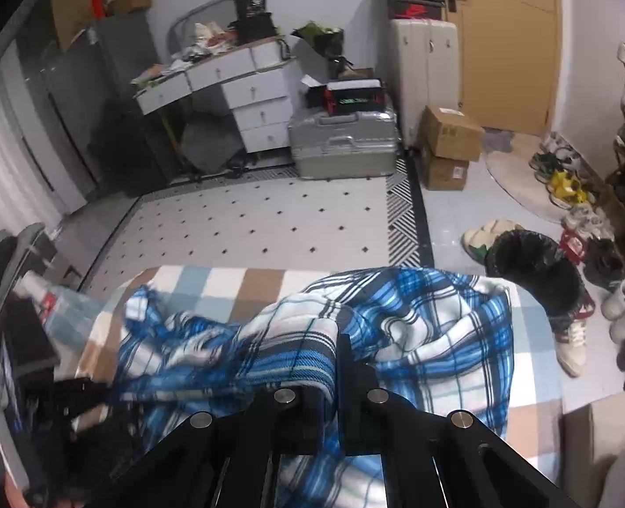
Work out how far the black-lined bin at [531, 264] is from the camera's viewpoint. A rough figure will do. 20 inches.
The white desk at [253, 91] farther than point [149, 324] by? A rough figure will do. 34 inches.
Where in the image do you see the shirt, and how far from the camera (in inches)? [433, 324], 10 inches
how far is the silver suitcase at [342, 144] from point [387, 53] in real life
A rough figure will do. 30 inches.
